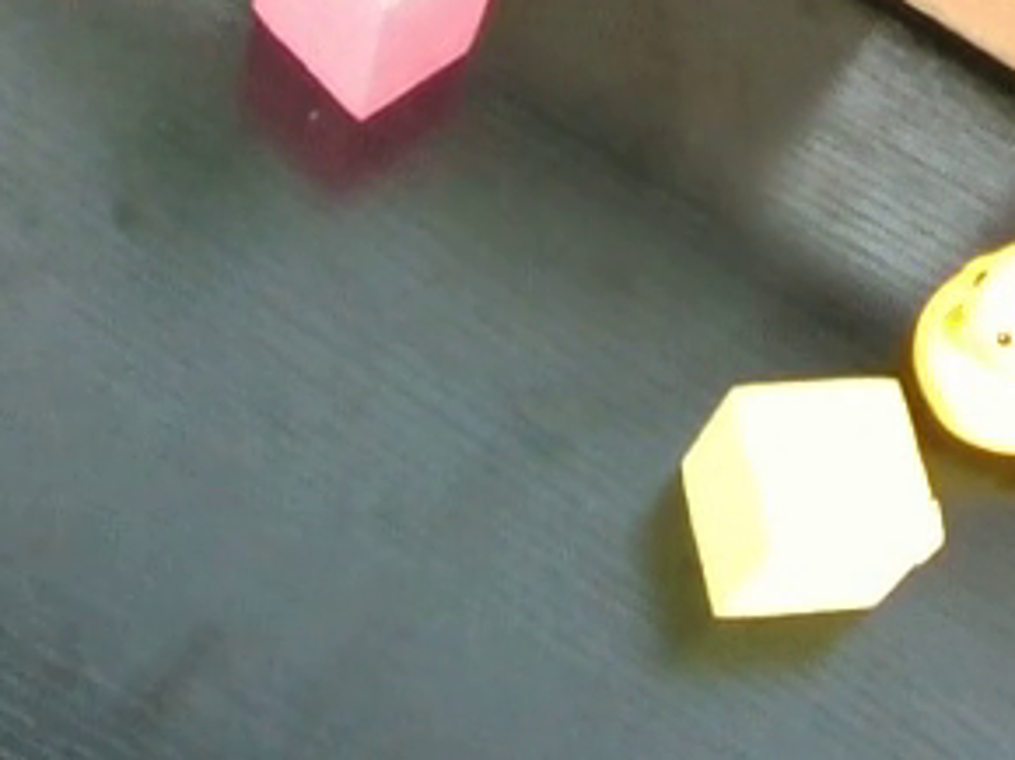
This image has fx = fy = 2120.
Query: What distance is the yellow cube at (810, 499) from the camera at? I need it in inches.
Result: Maybe 16.1in.
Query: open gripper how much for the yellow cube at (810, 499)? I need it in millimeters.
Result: Around 49mm across.
